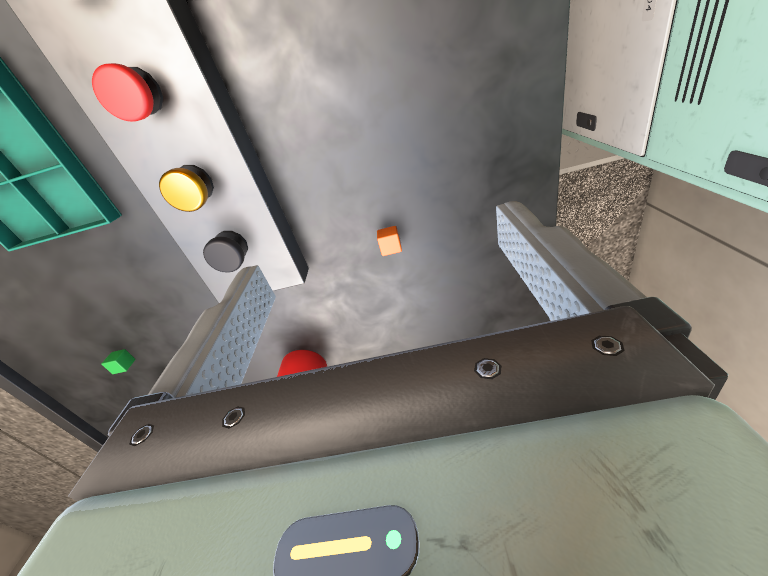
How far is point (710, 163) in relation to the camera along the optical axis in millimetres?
358

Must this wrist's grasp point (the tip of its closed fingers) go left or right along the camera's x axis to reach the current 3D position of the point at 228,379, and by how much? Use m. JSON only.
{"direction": "left", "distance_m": 0.051}

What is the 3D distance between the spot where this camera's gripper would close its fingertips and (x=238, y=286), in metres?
0.06

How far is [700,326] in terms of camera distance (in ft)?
3.98

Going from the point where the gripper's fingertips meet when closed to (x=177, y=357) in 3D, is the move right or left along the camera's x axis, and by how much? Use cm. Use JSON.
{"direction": "left", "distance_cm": 6.6}

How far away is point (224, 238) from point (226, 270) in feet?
0.13

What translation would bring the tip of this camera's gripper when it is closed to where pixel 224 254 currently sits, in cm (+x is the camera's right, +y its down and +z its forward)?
(-18.2, -2.3, 22.3)

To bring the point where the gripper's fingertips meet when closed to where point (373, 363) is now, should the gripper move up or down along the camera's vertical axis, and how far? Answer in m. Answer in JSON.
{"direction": "down", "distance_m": 0.031}

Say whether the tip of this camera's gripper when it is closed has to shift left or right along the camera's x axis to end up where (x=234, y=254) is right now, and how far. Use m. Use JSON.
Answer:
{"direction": "left", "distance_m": 0.171}

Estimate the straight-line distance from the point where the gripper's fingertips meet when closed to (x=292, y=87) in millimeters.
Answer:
292

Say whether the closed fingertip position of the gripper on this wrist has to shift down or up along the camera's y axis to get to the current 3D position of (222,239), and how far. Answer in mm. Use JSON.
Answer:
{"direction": "up", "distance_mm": 40}

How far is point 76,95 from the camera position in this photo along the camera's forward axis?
308 millimetres

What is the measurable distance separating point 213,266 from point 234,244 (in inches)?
1.56

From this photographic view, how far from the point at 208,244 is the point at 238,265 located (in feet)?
0.13

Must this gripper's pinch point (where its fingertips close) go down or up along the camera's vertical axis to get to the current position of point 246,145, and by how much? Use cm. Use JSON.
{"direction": "up", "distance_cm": 14.2}

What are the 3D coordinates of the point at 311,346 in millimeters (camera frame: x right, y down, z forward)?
(-127, 103, 567)

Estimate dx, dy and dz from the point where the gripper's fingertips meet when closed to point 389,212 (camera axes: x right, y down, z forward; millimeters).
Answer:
(10, -85, 278)

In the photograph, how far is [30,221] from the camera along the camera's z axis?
16.32 inches

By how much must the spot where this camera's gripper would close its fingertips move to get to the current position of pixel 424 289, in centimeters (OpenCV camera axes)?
(6.6, 1.8, 35.3)

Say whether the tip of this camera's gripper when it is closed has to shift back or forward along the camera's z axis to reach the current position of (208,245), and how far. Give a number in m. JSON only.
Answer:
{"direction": "forward", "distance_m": 0.216}
